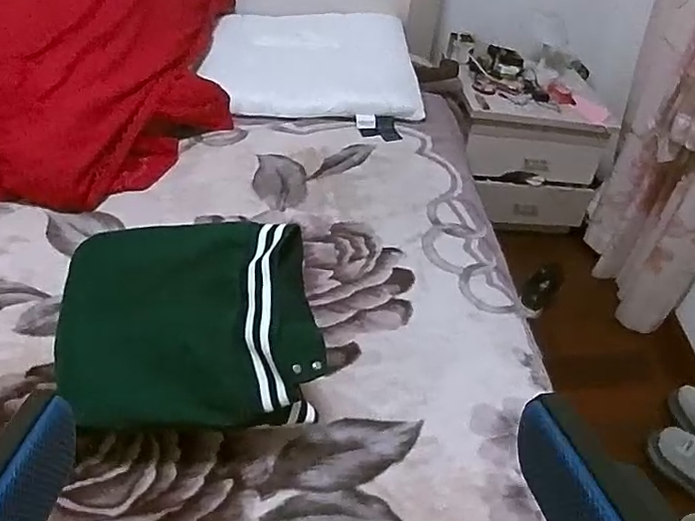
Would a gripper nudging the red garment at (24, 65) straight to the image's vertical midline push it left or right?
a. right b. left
a. right
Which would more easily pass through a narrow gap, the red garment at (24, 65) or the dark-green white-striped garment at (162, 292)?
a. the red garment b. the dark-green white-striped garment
b. the dark-green white-striped garment
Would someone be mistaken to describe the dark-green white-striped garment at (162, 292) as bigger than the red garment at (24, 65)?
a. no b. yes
b. yes
